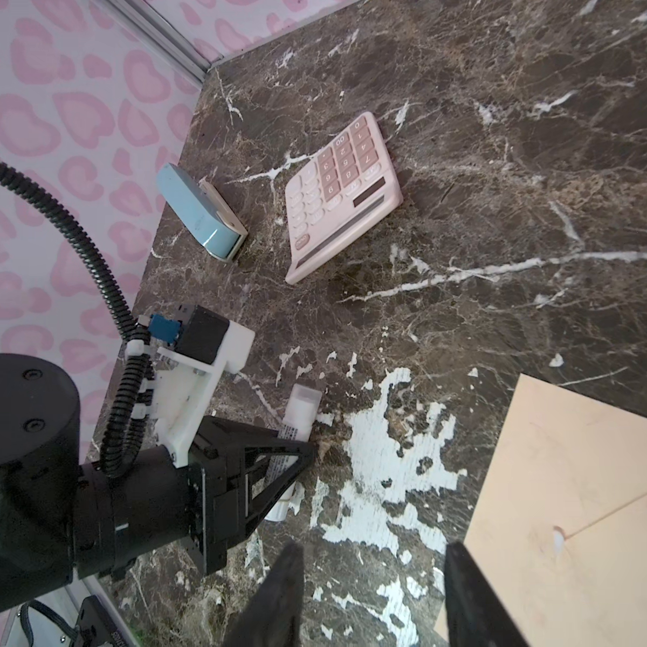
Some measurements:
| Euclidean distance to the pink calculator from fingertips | 28.7 cm |
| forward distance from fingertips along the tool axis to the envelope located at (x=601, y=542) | 6.0 cm |
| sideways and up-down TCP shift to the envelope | 12.4 cm to the right and 9.6 cm down |
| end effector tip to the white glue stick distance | 21.1 cm |
